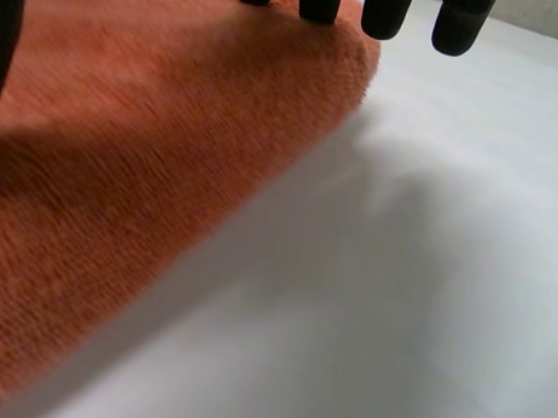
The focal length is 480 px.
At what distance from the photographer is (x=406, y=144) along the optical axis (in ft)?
0.767

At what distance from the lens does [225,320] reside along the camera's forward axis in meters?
0.128

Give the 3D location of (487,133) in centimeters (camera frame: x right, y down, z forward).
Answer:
(11.0, -4.0, 26.3)

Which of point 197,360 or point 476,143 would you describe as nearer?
point 197,360

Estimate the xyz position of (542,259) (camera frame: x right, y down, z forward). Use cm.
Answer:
(9.3, 1.8, 17.8)

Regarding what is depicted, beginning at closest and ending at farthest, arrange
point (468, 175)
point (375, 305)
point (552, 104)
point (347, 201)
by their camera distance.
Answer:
point (375, 305), point (347, 201), point (468, 175), point (552, 104)

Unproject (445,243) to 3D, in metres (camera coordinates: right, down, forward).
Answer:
(0.058, 0.012, 0.174)

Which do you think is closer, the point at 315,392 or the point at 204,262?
the point at 315,392

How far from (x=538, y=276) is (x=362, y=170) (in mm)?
74

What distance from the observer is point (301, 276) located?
14.7cm

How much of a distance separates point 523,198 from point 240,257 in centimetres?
13.3

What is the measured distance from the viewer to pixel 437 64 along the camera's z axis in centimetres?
35.9

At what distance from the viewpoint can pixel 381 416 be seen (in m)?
0.114

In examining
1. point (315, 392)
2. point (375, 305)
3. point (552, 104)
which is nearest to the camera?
point (315, 392)

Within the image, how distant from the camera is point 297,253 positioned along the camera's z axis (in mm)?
155

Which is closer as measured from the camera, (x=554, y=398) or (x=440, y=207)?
(x=554, y=398)

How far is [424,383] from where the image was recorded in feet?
0.408

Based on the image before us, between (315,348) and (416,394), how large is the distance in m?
0.026

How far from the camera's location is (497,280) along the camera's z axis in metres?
0.163

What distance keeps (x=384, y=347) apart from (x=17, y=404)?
0.091 m

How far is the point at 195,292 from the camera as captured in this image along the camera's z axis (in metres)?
0.134

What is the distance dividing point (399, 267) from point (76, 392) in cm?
10.3

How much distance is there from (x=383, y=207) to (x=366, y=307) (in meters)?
0.054
